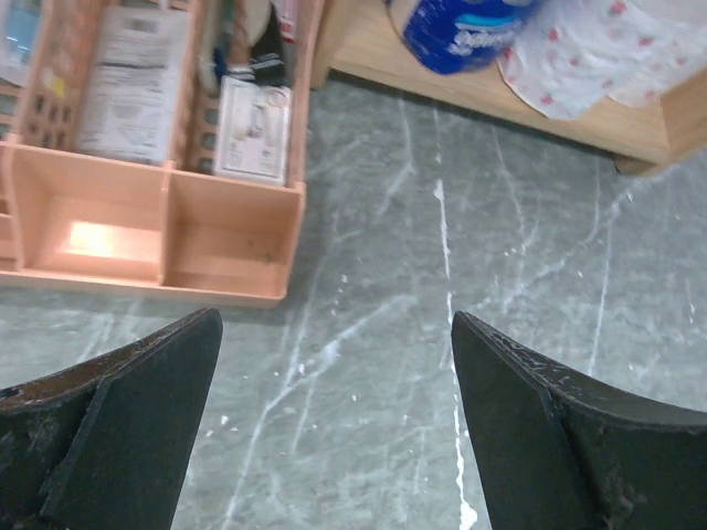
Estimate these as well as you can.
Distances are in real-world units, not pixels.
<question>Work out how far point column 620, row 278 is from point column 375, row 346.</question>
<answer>approximately 30.2 cm</answer>
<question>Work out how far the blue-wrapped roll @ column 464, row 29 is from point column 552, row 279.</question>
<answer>approximately 25.6 cm</answer>
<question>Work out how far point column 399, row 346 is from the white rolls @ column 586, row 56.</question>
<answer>approximately 27.4 cm</answer>
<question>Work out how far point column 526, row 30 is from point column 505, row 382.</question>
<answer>approximately 37.0 cm</answer>
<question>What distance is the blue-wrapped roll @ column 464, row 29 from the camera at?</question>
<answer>approximately 32.2 cm</answer>
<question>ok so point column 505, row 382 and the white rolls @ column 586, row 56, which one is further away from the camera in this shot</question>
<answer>the white rolls @ column 586, row 56</answer>
